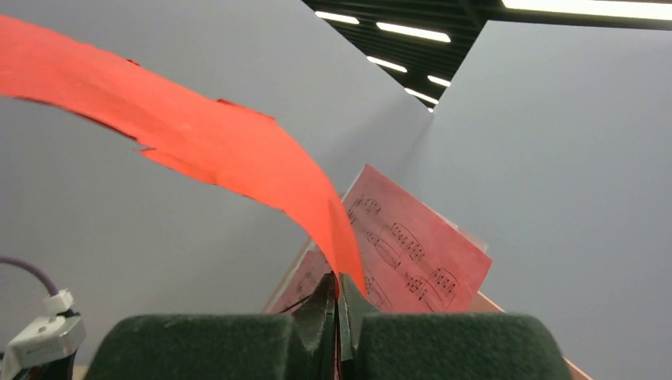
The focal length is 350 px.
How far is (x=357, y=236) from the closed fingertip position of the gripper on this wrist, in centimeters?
23.6

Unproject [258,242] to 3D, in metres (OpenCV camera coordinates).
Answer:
(-0.215, 0.125, 0.889)

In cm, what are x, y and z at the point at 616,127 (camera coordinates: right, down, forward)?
(46.8, -11.3, 58.0)

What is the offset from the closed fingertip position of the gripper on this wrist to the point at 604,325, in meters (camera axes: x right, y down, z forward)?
(0.392, 0.160, 0.358)

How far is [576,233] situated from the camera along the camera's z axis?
570 millimetres

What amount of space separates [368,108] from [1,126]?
707 mm

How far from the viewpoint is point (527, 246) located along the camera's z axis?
2.013ft

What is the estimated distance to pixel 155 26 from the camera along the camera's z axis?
1.980 feet

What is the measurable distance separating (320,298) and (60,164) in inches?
28.33

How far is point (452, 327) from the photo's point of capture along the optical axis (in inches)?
1.35

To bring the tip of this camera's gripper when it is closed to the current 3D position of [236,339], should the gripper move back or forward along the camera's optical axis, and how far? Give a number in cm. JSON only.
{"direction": "back", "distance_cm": 11.3}

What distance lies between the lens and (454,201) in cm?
75.0

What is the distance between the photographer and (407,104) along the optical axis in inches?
36.10

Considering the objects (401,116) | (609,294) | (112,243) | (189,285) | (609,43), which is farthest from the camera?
(401,116)

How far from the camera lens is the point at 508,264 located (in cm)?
62.6

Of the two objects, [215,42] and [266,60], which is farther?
[266,60]

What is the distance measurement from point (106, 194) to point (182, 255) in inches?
8.42

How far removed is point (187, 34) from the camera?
629mm

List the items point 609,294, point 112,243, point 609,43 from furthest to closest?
point 112,243 → point 609,43 → point 609,294

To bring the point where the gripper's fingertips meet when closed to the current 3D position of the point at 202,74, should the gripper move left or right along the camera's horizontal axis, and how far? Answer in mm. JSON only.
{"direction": "left", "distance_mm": 269}

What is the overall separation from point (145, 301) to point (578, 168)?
95.2 cm

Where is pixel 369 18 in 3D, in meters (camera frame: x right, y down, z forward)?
(0.293, -1.866, 3.634)

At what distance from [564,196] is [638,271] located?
156mm

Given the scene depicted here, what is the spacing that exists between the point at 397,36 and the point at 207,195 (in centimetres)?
325.3

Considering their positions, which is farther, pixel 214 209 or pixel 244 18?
pixel 214 209

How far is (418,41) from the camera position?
3.246 m

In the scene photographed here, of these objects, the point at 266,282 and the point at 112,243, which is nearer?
the point at 112,243
